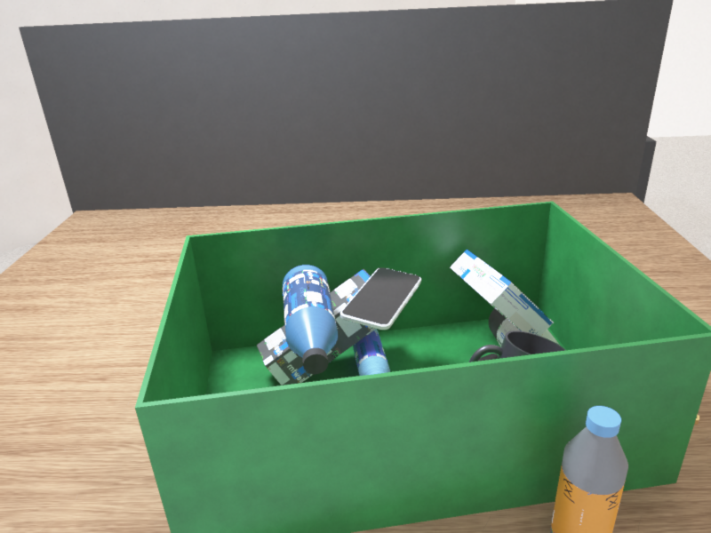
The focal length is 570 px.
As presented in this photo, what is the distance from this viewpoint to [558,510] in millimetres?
609

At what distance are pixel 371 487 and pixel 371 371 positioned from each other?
0.237m

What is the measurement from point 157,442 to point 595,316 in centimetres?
62.4

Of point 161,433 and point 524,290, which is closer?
point 161,433

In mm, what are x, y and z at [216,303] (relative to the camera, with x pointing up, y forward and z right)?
(-61, 944, -230)

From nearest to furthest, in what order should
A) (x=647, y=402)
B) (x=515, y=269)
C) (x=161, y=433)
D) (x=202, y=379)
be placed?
(x=161, y=433)
(x=647, y=402)
(x=202, y=379)
(x=515, y=269)

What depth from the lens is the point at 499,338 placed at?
91.8 centimetres

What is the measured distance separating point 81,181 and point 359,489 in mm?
1317

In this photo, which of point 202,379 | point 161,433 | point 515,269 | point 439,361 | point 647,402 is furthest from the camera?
point 515,269

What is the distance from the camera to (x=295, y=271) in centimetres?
82.0

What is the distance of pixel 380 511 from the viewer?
65.0cm

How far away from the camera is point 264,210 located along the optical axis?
1564 millimetres

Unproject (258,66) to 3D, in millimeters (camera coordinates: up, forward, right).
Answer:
(504, 1433, -245)

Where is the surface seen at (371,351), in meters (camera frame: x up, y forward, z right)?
(-0.132, 0.885, 0.024)

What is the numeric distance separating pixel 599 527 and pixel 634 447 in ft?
0.399

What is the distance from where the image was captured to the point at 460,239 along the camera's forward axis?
95.4 cm

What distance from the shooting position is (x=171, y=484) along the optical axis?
587mm

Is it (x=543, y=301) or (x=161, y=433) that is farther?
(x=543, y=301)

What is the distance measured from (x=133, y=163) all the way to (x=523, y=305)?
3.875 feet

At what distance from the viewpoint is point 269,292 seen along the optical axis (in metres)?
0.949

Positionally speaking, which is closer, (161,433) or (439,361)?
(161,433)

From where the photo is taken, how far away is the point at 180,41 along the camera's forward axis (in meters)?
1.409

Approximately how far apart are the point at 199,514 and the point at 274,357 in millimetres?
272
